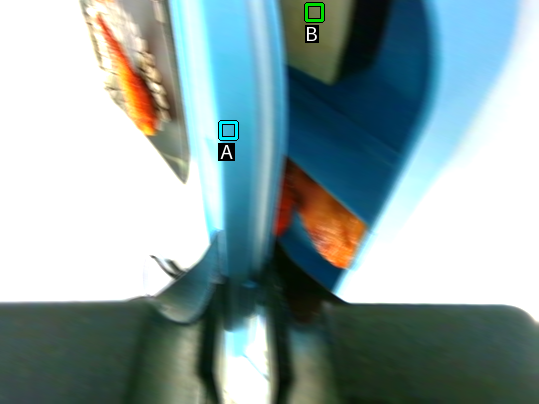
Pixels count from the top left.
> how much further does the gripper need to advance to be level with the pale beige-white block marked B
Roughly 0.033 meters.
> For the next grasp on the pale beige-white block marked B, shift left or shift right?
Right.
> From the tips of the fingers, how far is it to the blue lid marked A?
Roughly 0.087 meters.
